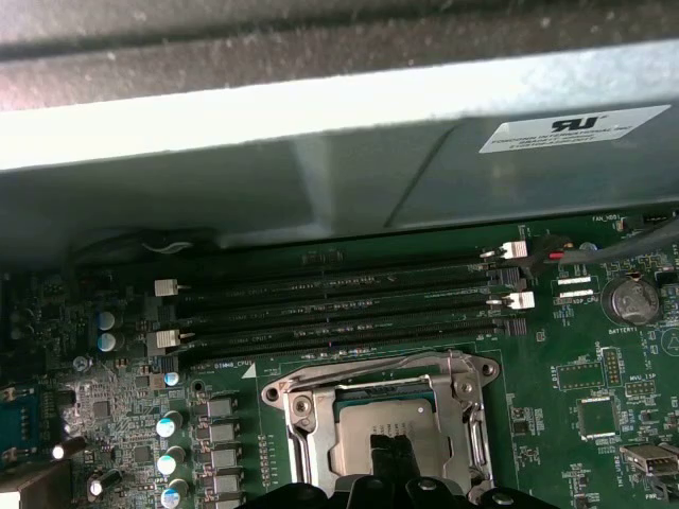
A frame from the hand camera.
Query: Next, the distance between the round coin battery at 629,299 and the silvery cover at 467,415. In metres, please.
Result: They're about 0.086 metres apart.
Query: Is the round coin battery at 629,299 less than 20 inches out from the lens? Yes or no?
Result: Yes
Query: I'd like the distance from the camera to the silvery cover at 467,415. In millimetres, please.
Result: It's about 175 millimetres away.
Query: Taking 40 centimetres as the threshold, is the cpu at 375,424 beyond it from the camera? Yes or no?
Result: No
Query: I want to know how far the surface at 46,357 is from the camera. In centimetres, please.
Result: 18.2 centimetres, roughly.
